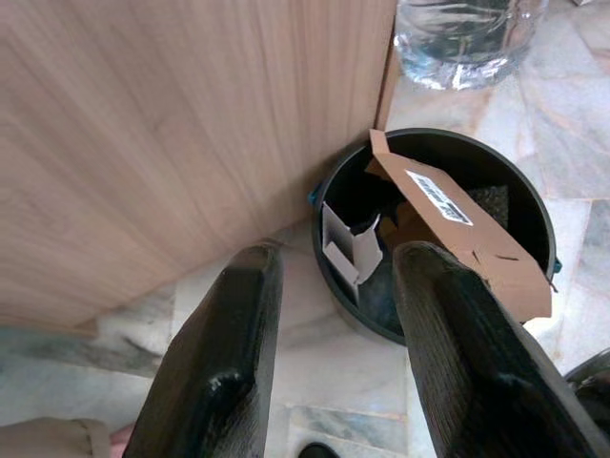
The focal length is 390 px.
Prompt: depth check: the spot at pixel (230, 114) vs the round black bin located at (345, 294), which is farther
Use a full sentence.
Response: As for the spot at pixel (230, 114) and the round black bin located at (345, 294), the farther away is the round black bin located at (345, 294).

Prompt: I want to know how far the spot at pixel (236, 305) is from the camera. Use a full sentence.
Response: The depth at the spot at pixel (236, 305) is 6.6cm.

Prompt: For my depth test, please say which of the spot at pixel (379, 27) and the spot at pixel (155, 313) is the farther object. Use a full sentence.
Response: In terms of distance to the camera, between the spot at pixel (379, 27) and the spot at pixel (155, 313) the larger belongs to the spot at pixel (155, 313).

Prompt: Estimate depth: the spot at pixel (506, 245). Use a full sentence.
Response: The spot at pixel (506, 245) has a depth from the camera of 45.4cm.

